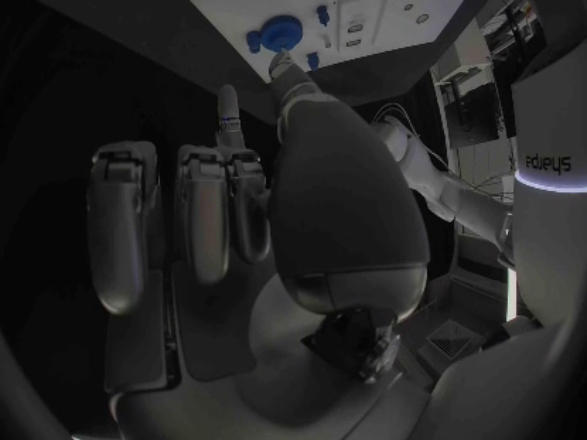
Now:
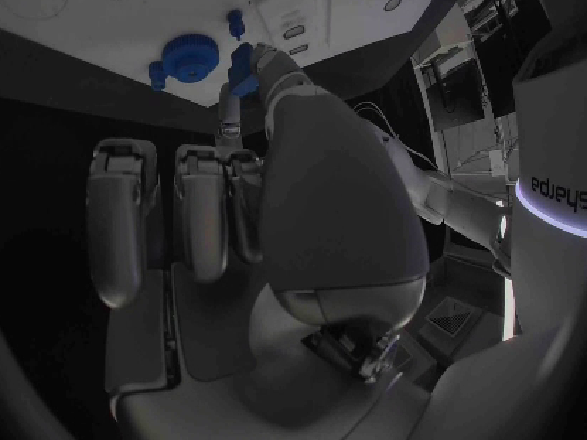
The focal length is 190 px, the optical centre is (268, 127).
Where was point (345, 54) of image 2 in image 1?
[382, 54]
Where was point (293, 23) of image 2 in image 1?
[356, 22]
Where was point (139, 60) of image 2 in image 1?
[242, 27]
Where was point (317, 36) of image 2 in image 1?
[367, 35]
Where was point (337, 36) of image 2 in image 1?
[381, 37]
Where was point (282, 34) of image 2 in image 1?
[347, 28]
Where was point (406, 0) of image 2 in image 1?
[432, 17]
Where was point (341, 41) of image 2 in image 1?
[382, 43]
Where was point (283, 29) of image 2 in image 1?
[349, 25]
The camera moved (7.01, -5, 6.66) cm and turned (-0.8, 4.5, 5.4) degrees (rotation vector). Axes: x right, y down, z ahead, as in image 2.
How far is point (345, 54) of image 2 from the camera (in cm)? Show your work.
Same point in image 1: (382, 54)
Lens distortion: too large to triangulate
Depth ≈ 29.7 cm
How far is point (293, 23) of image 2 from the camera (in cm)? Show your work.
Same point in image 1: (356, 22)
Lens distortion: too large to triangulate
Depth ≈ 17.8 cm
